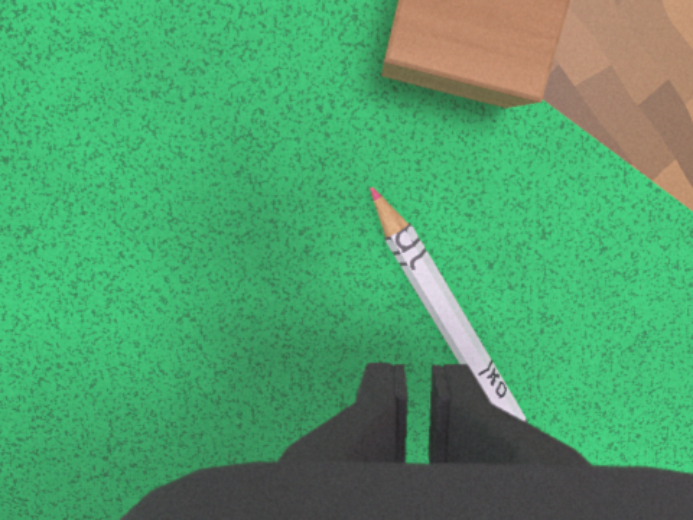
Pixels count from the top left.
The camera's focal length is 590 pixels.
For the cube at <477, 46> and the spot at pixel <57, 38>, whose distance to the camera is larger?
The spot at pixel <57, 38> is the more distant one.

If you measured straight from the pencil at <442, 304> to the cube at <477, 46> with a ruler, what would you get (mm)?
roughly 88 mm

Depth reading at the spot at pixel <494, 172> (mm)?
206 mm.

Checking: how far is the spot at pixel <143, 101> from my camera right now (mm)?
Close to 206 mm.

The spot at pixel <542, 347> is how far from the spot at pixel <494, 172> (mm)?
Around 68 mm.

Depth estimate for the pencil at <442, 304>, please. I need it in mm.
The camera is 206 mm from the pencil at <442, 304>.

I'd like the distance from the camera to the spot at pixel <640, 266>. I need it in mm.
Around 211 mm.

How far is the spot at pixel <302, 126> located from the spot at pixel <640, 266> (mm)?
Best guess: 132 mm.

